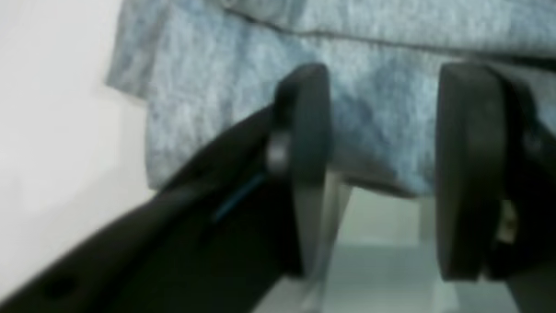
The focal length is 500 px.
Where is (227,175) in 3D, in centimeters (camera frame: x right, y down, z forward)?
(-0.7, 0.3, 8.7)

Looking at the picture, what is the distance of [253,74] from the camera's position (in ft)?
0.450

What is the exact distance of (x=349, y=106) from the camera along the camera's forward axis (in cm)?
14.4

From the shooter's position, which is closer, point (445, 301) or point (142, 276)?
point (142, 276)

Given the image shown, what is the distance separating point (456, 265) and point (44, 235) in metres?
0.108

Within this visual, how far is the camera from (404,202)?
0.150 meters

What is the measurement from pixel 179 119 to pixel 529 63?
105 mm

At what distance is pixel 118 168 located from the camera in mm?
148

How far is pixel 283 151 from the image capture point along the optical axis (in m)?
0.088

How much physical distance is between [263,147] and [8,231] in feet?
0.287

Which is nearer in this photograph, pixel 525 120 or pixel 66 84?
pixel 525 120

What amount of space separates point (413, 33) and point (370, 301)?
0.081m

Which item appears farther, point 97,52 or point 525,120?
point 97,52

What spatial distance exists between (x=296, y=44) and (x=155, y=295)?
3.49 inches

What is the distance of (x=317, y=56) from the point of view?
144 mm

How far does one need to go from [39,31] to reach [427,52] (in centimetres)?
10.4

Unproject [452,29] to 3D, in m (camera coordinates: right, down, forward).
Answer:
(0.051, -0.037, 0.139)

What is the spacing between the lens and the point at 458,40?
0.140m

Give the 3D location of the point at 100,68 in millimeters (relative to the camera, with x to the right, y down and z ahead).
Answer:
(-45, -24, 146)

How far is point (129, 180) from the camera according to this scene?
0.486 feet

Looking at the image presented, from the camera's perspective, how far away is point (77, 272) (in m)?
0.070
